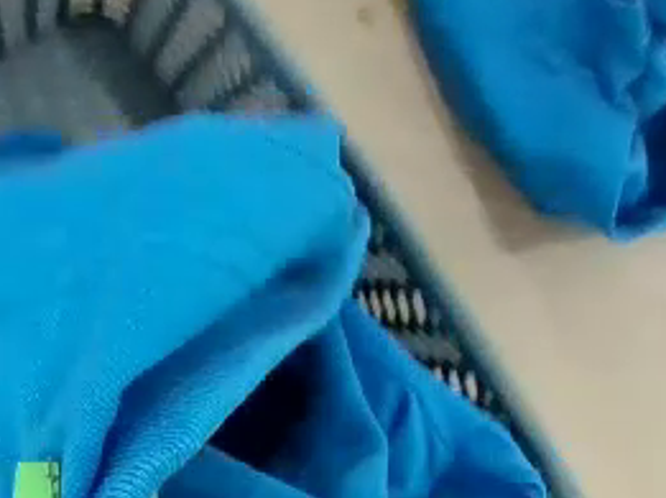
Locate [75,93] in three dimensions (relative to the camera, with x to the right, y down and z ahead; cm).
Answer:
(-10.6, -6.6, 37.4)

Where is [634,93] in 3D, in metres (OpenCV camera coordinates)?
(0.130, -0.065, 0.380)

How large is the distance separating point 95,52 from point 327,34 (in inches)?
4.18

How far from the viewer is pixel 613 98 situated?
0.376 m

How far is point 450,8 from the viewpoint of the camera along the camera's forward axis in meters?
0.395

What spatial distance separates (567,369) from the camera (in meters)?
0.456

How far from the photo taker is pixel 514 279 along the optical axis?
0.446 metres

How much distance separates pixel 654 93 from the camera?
37.9 centimetres

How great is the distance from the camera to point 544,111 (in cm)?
38.6

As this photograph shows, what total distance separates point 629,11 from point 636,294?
0.569ft

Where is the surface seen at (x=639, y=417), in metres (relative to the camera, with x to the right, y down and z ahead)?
(0.165, 0.087, 0.472)

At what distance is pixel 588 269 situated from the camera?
460 mm

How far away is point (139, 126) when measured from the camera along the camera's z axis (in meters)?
0.382

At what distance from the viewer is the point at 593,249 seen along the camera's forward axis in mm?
461
